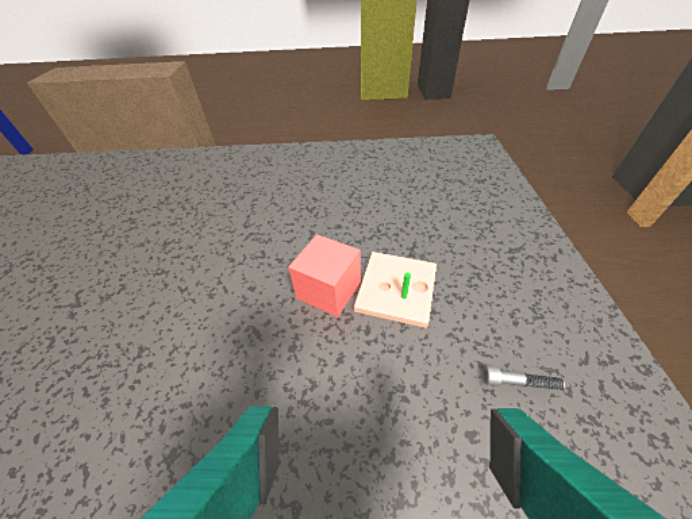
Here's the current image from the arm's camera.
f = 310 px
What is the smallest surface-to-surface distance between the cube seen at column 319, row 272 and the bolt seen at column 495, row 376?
138 mm
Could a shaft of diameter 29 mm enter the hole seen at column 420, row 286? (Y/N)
N
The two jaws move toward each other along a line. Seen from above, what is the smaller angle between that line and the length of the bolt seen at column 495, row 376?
7 degrees
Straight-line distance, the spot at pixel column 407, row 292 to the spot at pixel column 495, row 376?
102 mm
